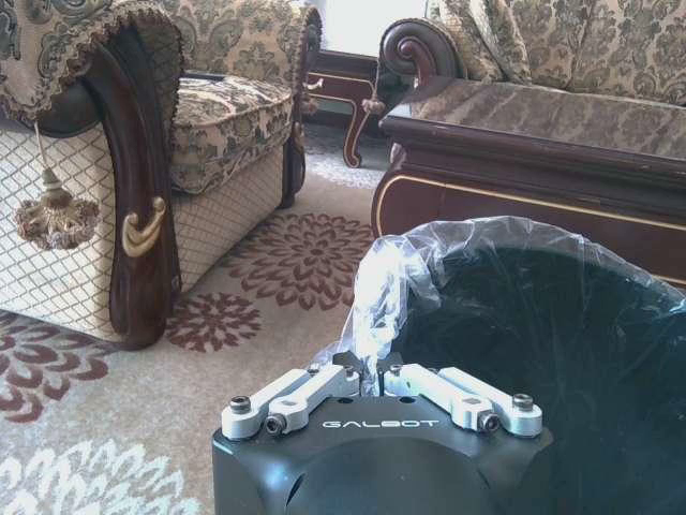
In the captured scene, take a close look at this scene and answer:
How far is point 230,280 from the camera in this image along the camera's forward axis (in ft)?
3.691

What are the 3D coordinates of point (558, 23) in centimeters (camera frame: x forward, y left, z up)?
(195.7, -101.2, 113.0)

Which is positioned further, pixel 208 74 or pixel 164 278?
pixel 208 74

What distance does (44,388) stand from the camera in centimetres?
76.4

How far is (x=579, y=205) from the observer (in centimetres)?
67.7

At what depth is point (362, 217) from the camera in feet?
5.099

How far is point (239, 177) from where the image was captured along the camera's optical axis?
110.8cm

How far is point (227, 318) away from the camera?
992 millimetres

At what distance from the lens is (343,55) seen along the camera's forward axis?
71.22 inches

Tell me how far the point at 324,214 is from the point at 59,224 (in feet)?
3.456

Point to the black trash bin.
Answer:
[557,355]

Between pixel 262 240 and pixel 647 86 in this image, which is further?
pixel 647 86

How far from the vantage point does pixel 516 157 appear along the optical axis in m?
0.649

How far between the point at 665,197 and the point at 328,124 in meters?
2.309

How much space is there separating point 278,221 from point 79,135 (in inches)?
33.25

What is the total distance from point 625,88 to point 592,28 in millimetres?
322

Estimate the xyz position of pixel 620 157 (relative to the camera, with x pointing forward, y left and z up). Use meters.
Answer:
(0.602, -0.399, 0.154)

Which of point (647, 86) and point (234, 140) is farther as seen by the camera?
point (647, 86)
